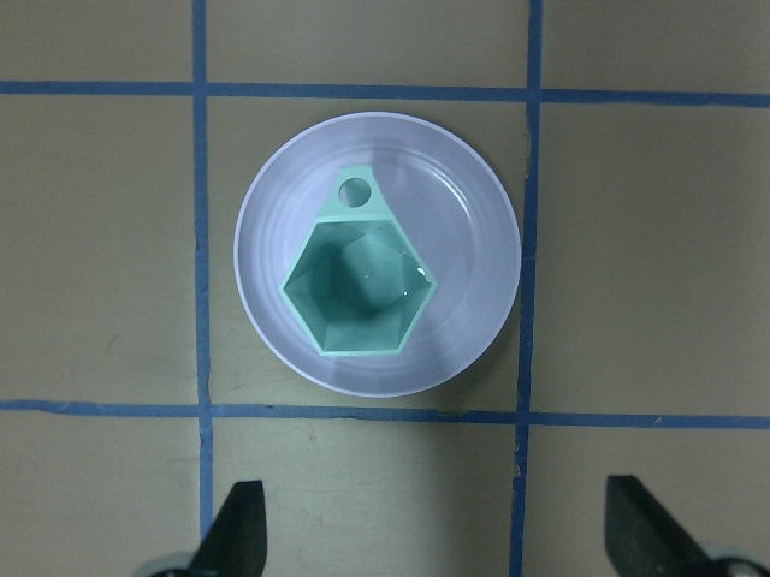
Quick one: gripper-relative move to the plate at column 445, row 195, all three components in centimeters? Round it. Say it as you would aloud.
right: three centimetres / up: ten centimetres / forward: twenty-six centimetres
